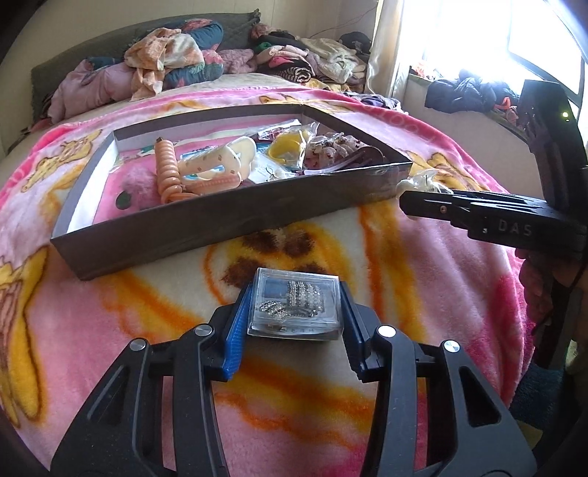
Could you check if the spot at (272,109) is closer to the camera than 0.1 m? Reply YES or NO.
NO.
How far is the spot at (337,298) from me, looking through this camera? In meters, please. Leave out the unit.
0.105
I'm trying to figure out if the spot at (390,74) or the spot at (151,334) is closer to the camera. Which?
spot at (151,334)
How far from the camera would you say the spot at (386,258) is? In meters, please. Leave out the unit.
0.156
I'd like to know which is nearer the camera: the spot at (305,144) or the spot at (353,194).
spot at (353,194)
